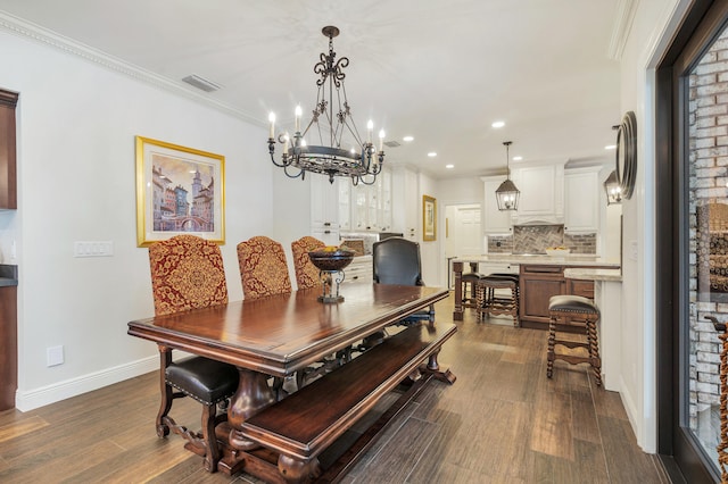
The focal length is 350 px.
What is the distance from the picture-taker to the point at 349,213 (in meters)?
5.49

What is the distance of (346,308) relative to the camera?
2117mm

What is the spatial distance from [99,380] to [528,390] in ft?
10.9

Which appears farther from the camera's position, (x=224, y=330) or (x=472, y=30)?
(x=472, y=30)

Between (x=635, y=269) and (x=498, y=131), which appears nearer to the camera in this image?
(x=635, y=269)

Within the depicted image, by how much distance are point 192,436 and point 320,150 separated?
1.77m

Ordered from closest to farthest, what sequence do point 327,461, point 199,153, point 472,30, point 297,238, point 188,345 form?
point 188,345 < point 327,461 < point 472,30 < point 199,153 < point 297,238

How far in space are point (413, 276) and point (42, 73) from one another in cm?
336

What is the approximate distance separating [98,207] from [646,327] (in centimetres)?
376

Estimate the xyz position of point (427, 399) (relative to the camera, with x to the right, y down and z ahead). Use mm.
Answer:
(450, 1124, 2512)

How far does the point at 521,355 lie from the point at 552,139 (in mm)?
3241

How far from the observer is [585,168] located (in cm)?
643

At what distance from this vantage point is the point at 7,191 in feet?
7.84

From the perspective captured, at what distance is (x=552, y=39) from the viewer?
2512 mm

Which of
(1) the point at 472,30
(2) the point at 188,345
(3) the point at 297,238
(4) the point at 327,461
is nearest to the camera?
(2) the point at 188,345

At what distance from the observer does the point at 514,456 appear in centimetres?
183

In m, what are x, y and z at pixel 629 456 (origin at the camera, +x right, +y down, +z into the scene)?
(1.37, 1.11, 1.82)

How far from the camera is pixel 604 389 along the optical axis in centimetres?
265

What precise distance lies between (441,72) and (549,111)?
1740mm

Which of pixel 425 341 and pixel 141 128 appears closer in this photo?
pixel 425 341

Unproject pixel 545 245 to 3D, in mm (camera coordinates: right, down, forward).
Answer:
(3560, 78, 6910)

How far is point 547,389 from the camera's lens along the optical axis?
2662mm

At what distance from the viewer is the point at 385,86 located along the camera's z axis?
3291mm
